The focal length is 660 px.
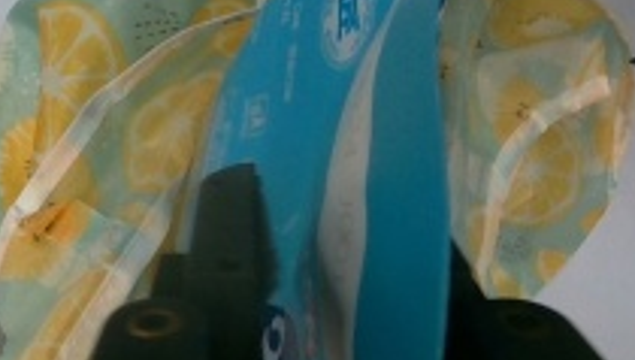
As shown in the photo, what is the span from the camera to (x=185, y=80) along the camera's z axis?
19.2cm

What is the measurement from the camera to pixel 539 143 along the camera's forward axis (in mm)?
294

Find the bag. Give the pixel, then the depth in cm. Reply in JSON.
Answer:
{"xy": [98, 119], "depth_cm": 17.9}

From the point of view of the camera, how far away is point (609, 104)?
270 mm

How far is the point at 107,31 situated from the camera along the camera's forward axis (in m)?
0.185

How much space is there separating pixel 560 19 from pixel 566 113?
0.123ft

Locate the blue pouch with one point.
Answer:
(385,43)

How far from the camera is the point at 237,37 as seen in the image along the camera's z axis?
19.9cm

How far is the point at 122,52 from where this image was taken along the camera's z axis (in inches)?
7.38

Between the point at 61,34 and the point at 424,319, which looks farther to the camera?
the point at 61,34

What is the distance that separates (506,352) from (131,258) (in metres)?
0.114

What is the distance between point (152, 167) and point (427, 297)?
122 millimetres

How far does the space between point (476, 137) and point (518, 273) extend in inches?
3.71

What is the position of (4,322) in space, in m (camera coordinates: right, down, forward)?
(-0.084, 0.038, 0.167)

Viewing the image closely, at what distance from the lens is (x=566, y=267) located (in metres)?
0.321

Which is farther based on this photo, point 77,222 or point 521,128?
point 521,128

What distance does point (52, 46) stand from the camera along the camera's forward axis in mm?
185

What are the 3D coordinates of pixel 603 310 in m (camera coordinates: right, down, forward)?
(0.131, 0.060, 0.321)

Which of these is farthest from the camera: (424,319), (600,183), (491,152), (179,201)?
(600,183)
